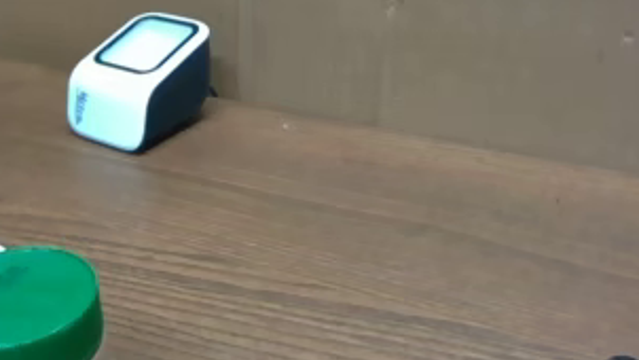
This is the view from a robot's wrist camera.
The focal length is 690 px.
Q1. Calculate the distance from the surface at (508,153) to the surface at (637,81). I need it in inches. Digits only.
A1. 4.6

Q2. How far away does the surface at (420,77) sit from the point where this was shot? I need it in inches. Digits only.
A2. 24.5

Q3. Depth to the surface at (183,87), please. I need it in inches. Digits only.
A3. 23.3

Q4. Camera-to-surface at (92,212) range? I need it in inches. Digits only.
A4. 19.1

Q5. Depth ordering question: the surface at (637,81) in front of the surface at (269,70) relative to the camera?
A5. Yes

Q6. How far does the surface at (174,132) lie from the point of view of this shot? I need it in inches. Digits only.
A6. 24.2

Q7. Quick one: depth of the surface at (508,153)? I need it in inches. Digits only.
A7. 24.4

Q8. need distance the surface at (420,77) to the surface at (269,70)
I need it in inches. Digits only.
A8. 5.9

